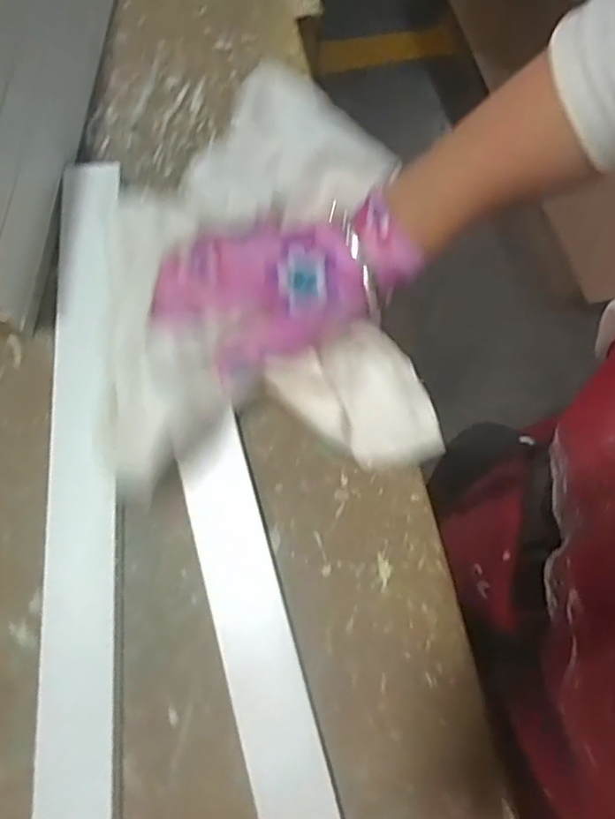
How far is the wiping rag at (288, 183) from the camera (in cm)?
38.9
